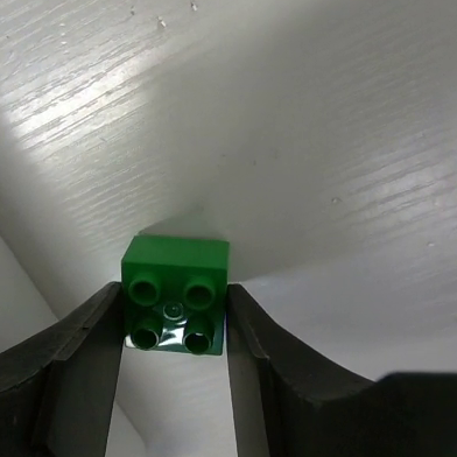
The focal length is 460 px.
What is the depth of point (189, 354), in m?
0.172
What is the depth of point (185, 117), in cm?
13.3
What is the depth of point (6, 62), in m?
0.130
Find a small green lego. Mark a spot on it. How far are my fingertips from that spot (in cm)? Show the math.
Where the fingertips would meet: at (174, 294), depth ≈ 14.9 cm
Small green lego: at (174, 293), depth ≈ 13.8 cm
Ahead = object depth − fingertip depth = 13.8 − 14.9 = -1.1 cm
Right of the fingertips ≈ 0.0 cm
Down from the fingertips ≈ -0.2 cm
Straight-line distance = √(ahead² + right² + down²) = √((-1.1)² + 0.0² + (-0.2)²) = 1.1 cm
